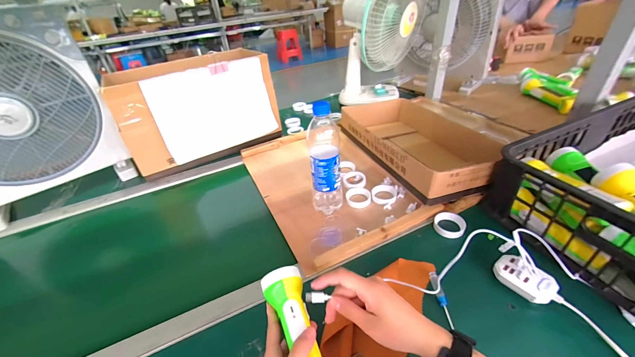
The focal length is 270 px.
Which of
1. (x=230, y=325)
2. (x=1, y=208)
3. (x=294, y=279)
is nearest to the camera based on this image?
(x=294, y=279)

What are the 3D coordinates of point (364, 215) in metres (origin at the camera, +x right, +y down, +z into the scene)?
(0.098, 0.077, 0.570)

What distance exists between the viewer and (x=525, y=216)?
1.598ft

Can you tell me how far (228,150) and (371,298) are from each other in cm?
64.0

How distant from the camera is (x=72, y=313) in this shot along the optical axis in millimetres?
850

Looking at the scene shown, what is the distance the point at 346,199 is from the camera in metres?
0.607

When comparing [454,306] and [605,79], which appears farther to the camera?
[605,79]

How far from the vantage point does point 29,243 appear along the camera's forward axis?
2.296ft

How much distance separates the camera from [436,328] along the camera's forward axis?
0.299m

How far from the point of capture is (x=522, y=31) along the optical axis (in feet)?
4.126

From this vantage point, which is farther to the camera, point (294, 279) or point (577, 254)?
point (577, 254)

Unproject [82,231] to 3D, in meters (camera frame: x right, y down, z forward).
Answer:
(-0.671, 0.151, 0.782)

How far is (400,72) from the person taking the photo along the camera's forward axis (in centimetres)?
125.0

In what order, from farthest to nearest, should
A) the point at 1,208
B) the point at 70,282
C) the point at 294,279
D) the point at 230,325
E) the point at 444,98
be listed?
the point at 444,98 → the point at 70,282 → the point at 1,208 → the point at 230,325 → the point at 294,279

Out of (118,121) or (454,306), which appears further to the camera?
(118,121)

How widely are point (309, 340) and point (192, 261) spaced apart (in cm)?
76.2

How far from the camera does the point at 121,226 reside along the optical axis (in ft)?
2.724

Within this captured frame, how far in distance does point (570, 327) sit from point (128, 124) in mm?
918

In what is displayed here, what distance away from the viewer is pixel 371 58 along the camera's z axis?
926mm

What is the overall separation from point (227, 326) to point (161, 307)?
728 millimetres

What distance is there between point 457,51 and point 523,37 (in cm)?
54.6

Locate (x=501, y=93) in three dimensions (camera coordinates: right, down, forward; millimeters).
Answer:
(700, -324, 1043)

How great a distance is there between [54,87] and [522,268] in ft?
3.293
